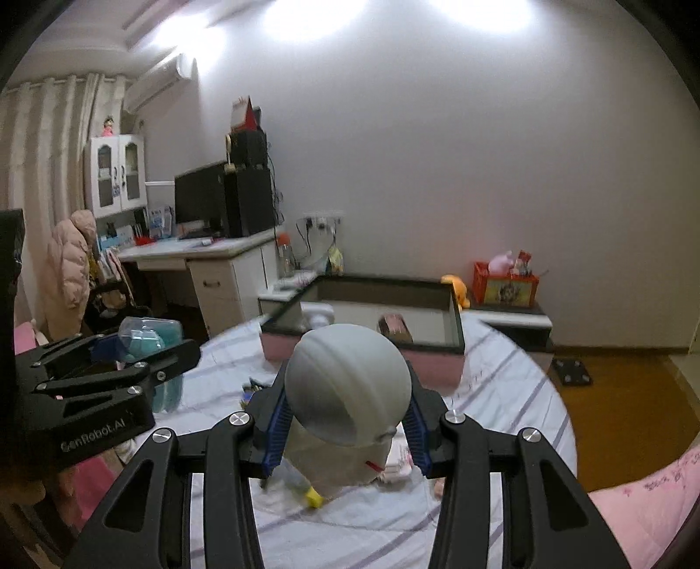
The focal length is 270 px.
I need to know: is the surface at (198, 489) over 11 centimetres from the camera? Yes
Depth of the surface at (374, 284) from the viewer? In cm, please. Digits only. 53.5
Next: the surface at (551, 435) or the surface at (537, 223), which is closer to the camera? surface at (551, 435)
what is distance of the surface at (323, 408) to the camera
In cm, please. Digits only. 8.3
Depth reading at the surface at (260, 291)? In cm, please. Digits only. 135.3
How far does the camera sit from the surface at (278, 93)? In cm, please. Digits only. 122.7
